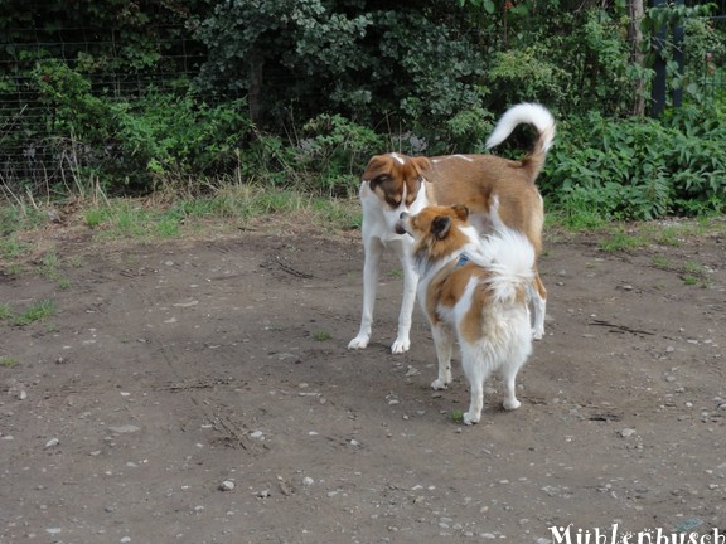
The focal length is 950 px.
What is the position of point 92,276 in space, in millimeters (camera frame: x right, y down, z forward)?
(-2176, 36, 7617)

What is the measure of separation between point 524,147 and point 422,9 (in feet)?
6.08

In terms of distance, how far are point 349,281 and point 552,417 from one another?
9.14 ft

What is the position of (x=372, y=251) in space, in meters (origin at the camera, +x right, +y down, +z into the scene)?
(0.06, -0.13, 5.97)

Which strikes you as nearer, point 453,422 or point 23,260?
point 453,422

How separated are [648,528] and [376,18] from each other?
7132 millimetres

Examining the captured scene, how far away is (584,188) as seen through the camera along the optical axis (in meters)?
9.08

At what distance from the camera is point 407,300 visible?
590 cm

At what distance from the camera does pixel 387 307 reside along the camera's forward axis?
6860 mm

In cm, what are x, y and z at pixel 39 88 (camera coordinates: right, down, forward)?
(-339, -192, 992)

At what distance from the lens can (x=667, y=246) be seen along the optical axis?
8.19 meters

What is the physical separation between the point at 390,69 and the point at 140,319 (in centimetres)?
451

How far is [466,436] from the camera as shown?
484 cm

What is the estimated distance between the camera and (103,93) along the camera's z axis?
402 inches

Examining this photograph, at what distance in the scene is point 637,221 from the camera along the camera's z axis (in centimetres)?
889

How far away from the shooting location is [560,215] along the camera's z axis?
29.3 feet

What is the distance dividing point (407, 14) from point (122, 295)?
4598 millimetres

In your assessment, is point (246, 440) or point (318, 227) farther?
point (318, 227)

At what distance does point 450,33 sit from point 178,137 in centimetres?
314

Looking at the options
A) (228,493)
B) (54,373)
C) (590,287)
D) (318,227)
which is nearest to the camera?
(228,493)

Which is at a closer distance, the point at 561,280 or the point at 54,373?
the point at 54,373

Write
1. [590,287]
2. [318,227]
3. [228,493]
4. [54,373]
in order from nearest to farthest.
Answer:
[228,493] < [54,373] < [590,287] < [318,227]

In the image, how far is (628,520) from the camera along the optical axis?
3933mm
